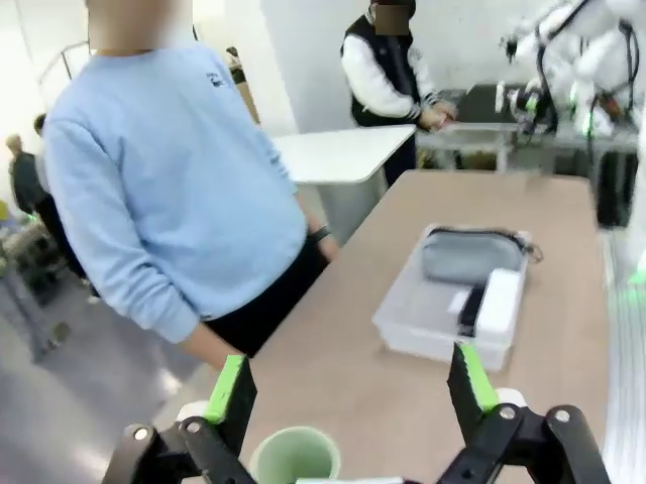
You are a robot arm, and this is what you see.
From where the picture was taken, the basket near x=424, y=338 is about 521 millimeters away.
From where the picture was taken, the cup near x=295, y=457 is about 359 millimeters away.
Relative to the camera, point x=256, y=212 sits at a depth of 663 millimeters.
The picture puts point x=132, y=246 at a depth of 503 millimeters.
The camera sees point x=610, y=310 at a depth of 621 millimeters.
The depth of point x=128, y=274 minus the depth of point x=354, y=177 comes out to -733 millimeters.
